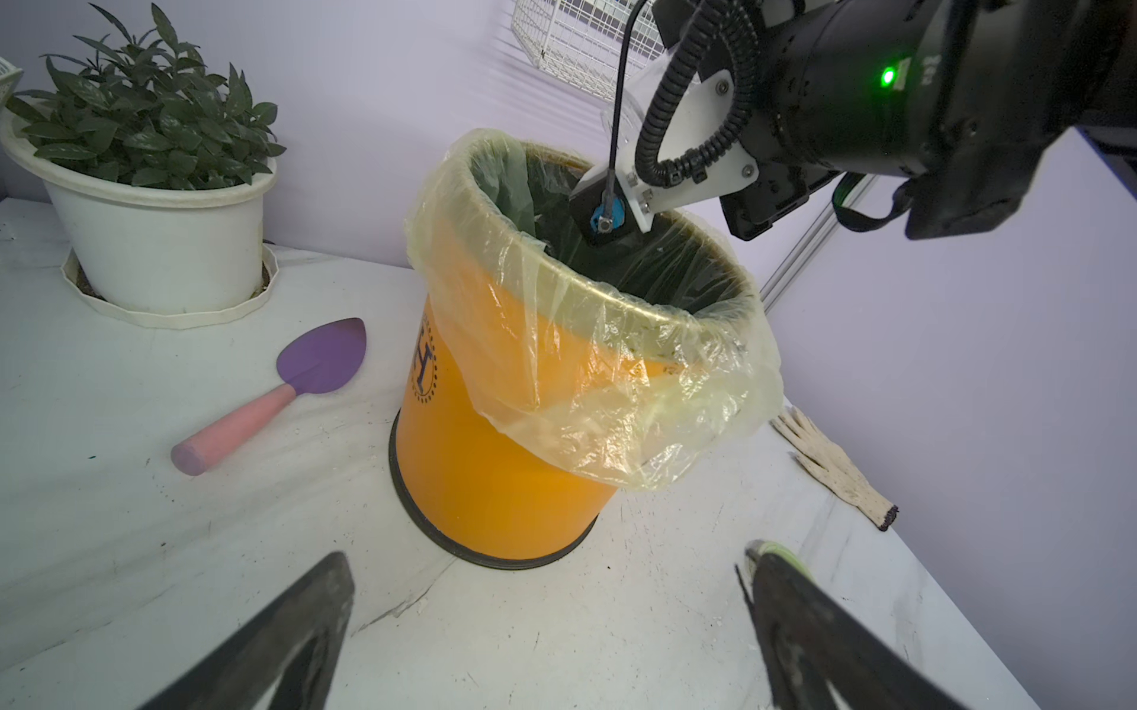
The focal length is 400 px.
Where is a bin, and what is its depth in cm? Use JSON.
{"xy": [590, 361], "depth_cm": 19.7}
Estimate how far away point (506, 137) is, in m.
0.292
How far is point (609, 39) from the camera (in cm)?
48.2
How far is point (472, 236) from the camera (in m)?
0.203
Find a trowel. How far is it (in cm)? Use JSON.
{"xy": [317, 363], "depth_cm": 41.1}
